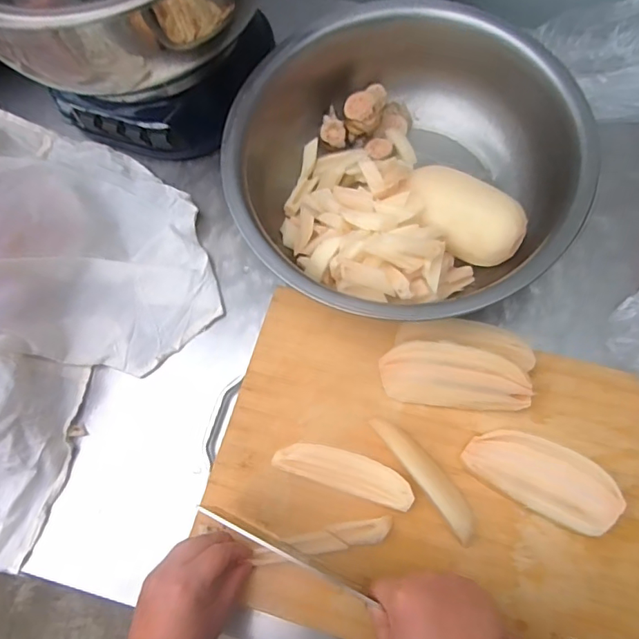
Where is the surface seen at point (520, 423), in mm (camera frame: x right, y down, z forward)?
(207, 108, 497)

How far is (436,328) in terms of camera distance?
521 millimetres

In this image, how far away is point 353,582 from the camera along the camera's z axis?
0.460 metres

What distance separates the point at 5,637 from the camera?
4.014 feet

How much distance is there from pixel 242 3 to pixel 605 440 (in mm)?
586

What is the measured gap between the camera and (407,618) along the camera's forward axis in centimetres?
33.4

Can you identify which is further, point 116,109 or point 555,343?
point 116,109

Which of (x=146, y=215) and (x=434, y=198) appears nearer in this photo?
(x=434, y=198)

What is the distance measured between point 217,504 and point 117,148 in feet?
1.554

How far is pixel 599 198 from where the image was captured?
1.929 ft

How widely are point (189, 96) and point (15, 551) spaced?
54.2cm

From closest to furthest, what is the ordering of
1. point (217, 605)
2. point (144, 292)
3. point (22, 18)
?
point (217, 605), point (22, 18), point (144, 292)

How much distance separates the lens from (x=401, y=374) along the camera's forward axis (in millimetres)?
486

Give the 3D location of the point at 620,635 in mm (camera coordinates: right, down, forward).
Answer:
(270, 284, 412)

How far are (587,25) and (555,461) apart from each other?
1.835 ft

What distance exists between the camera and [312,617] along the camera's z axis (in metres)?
0.467

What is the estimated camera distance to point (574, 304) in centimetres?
54.2

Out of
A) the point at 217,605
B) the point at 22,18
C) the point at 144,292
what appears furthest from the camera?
the point at 144,292

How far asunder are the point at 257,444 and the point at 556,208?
1.293 ft

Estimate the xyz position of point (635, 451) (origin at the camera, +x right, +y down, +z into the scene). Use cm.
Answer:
(31.4, 13.1, 46.8)

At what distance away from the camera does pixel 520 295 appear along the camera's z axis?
0.559m

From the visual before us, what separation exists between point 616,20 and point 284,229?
0.506 m

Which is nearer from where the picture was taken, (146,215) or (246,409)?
(246,409)
